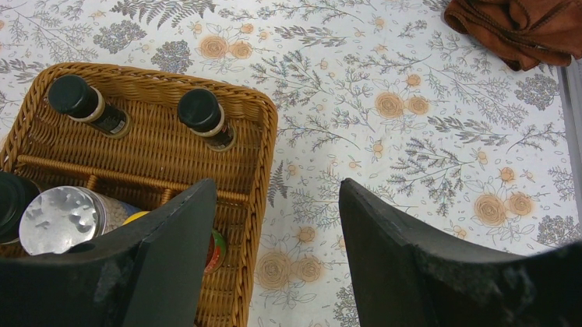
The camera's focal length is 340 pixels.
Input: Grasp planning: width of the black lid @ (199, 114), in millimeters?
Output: 41mm
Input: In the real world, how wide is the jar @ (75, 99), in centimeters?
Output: 3.7cm
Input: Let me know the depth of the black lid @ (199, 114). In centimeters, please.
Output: 32.4cm
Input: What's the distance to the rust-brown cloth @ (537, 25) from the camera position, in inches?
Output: 18.5in
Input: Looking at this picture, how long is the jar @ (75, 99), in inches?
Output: 4.1in
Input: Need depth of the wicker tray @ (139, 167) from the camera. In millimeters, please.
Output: 417mm
